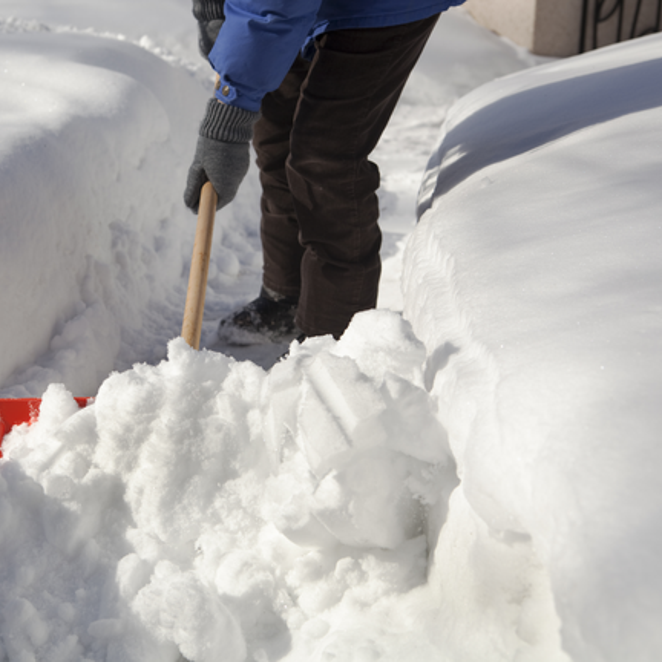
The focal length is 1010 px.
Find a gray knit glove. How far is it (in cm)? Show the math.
Position in the image: (219, 154)
Edges: (198, 212), (235, 106)
Apparent size = sqrt((235 - 198)**2 + (212 - 106)**2) = 112 px
True size ~ 24.9 cm
Depth = focal length * true size / apparent size = 1010 * 24.9 / 112 = 224.5 cm
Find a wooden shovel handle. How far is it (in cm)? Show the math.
Position in the image: (199, 267)
Edges: (192, 347), (210, 183)
Apparent size = sqrt((210 - 192)**2 + (347 - 183)**2) = 165 px
True size ~ 35.9 cm
Depth = focal length * true size / apparent size = 1010 * 35.9 / 165 = 219.8 cm
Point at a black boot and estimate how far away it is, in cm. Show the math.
Position in the image: (262, 321)
Edges: (218, 334), (296, 310)
Apparent size = sqrt((296 - 218)**2 + (334 - 310)**2) = 82 px
True size ~ 23.0 cm
Depth = focal length * true size / apparent size = 1010 * 23.0 / 82 = 283.3 cm
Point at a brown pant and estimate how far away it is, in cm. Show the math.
Position in the image: (330, 170)
Edges: (302, 330), (354, 29)
Apparent size = sqrt((354 - 302)**2 + (330 - 29)**2) = 305 px
True size ~ 72.1 cm
Depth = focal length * true size / apparent size = 1010 * 72.1 / 305 = 238.8 cm
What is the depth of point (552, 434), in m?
1.28
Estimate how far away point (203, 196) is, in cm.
229.5
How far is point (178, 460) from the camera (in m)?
1.70
